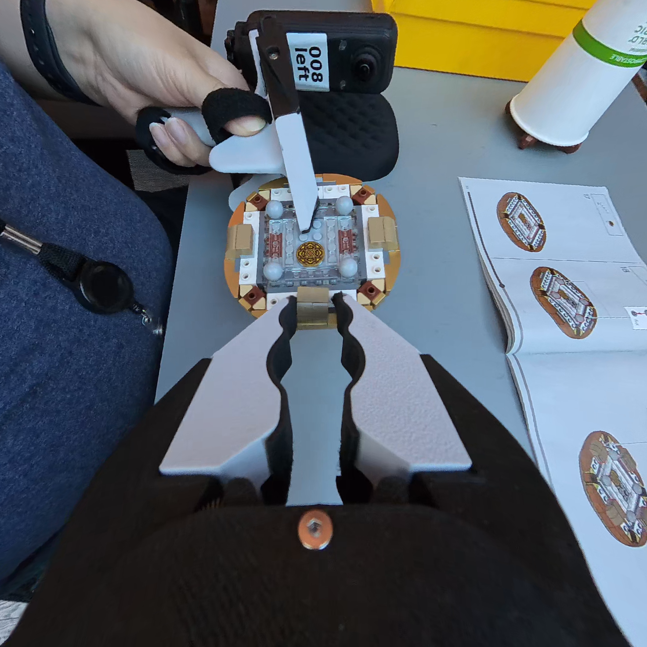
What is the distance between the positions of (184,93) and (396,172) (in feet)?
0.671

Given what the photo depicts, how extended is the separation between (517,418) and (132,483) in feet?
0.842

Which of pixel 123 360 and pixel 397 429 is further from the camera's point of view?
pixel 123 360

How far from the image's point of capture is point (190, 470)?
6.3 cm

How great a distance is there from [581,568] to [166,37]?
28.0cm

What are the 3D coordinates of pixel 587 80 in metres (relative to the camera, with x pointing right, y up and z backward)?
(0.247, 0.228, -0.280)

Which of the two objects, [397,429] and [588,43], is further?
[588,43]

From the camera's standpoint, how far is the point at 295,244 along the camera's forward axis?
0.169 meters

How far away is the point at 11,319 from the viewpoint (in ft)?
0.476

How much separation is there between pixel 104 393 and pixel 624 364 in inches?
15.78

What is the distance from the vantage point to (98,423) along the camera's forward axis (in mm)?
181

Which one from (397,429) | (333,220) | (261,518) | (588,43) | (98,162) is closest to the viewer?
(261,518)

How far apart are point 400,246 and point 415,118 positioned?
179mm

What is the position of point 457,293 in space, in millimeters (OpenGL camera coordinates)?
(118, 26, -263)

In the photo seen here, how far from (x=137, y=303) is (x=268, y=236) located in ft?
0.333

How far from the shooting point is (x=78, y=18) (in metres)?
0.176

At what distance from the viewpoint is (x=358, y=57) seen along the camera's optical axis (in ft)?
0.713

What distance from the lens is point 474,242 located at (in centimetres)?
28.7

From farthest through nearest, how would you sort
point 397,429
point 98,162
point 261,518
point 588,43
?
point 98,162 → point 588,43 → point 397,429 → point 261,518

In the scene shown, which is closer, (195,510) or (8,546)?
(195,510)

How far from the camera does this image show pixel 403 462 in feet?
0.212

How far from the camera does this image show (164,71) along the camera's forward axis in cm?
17.5

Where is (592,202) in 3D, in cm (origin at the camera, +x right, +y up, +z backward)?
(29.3, 13.3, -32.6)
